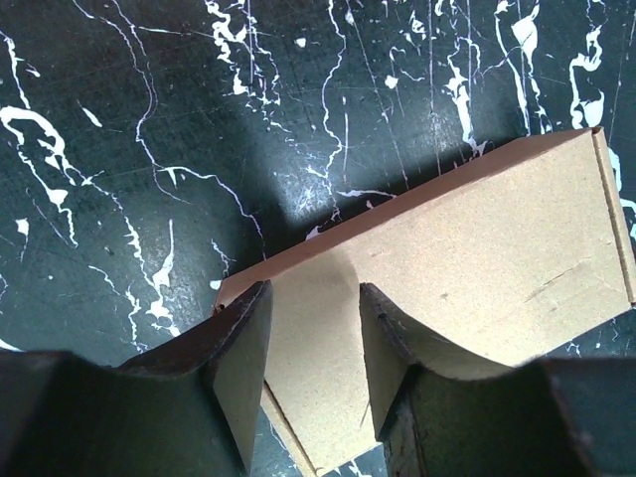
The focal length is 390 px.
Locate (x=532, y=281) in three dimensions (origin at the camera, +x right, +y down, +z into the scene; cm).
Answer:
(9.6, 1.8, 17.4)

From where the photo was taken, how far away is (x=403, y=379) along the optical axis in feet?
0.25

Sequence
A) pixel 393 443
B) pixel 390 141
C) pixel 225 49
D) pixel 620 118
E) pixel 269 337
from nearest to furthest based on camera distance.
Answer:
pixel 393 443 < pixel 269 337 < pixel 225 49 < pixel 390 141 < pixel 620 118

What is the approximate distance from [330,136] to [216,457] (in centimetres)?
15.4

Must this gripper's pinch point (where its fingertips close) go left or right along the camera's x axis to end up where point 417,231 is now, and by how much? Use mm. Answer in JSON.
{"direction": "right", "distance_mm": 43}

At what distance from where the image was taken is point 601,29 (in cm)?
21.2

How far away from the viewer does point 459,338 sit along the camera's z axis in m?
0.17

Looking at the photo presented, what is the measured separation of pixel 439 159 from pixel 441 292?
0.258ft

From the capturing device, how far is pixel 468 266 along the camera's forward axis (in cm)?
16.7

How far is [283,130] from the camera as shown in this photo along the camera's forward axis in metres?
0.19

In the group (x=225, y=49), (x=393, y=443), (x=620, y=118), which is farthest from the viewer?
(x=620, y=118)

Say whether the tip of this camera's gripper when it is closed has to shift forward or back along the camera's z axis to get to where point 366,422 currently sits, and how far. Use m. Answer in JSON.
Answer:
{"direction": "forward", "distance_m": 0.020}

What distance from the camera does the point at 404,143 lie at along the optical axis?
0.20 m

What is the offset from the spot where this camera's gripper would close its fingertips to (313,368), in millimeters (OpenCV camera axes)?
(-1, 33, 11)

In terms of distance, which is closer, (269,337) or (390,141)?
(269,337)

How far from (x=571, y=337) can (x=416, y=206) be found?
10.4 centimetres

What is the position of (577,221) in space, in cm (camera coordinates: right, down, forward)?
(11.6, -0.9, 17.2)

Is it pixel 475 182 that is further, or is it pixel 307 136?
pixel 307 136

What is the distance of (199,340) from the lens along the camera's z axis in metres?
0.09

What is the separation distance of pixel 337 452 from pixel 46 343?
0.488 feet

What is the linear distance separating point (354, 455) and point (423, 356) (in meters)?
0.12

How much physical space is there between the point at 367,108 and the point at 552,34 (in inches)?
4.40

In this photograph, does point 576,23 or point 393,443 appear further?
point 576,23

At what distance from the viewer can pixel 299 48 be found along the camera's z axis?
7.26 inches

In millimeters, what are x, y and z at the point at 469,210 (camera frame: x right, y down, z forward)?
(63, -13, 163)

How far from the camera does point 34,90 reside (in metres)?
0.17

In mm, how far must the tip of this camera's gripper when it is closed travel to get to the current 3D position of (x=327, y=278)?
10
